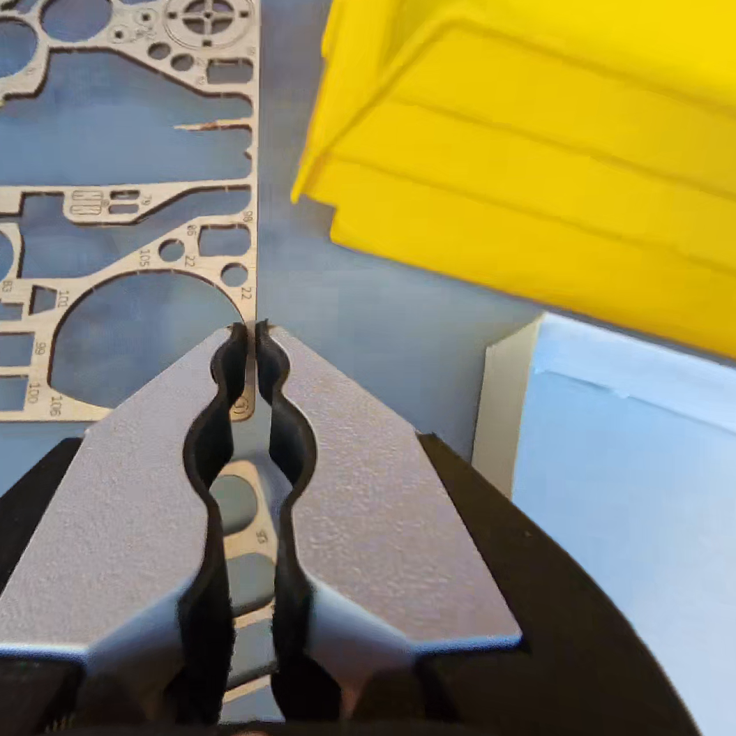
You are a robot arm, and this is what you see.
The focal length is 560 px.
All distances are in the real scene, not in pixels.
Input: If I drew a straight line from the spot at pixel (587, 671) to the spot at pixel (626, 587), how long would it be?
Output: ~6.1 in
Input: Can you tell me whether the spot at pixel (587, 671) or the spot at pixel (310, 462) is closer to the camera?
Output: The spot at pixel (587, 671) is closest.
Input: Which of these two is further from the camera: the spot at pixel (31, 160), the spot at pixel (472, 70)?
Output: It would be the spot at pixel (31, 160).
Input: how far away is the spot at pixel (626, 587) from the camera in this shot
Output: Somewhere near 8.1 in.
